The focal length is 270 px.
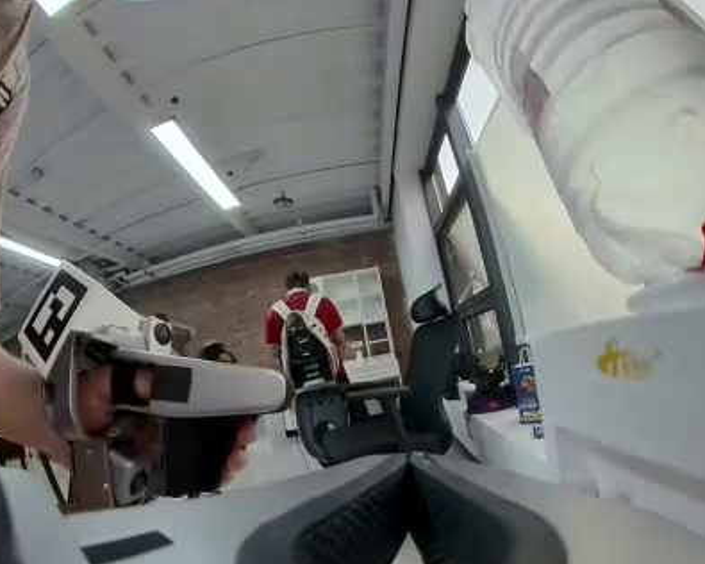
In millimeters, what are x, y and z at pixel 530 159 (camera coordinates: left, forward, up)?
(-770, 1022, 585)

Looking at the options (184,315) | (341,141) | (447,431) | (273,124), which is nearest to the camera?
(447,431)

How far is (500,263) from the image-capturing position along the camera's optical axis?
55.00 inches

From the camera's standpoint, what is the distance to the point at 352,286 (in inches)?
131.13

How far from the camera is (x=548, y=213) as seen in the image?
0.97 meters

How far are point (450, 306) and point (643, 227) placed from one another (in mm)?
2352

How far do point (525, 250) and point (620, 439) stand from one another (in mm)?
1291

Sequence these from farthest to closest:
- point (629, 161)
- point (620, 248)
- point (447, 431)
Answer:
point (447, 431) > point (620, 248) > point (629, 161)

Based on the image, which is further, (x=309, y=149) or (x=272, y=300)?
(x=272, y=300)

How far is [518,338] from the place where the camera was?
1.27m

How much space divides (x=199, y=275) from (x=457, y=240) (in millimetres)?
3523

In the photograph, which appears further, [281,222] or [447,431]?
[281,222]

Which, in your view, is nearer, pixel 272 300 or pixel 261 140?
pixel 261 140

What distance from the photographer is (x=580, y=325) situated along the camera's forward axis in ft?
0.56

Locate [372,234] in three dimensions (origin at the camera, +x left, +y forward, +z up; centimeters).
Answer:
(-25.2, 363.0, 63.4)

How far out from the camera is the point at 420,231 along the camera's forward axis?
253.0 cm

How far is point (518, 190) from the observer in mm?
1173

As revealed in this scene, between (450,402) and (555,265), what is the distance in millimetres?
1356

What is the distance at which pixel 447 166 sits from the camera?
7.180 feet

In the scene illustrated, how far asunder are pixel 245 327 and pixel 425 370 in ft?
9.61

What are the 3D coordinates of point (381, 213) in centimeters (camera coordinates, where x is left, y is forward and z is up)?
(-34.8, 345.5, 88.3)

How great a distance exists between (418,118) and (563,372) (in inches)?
90.76

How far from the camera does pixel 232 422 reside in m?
0.16
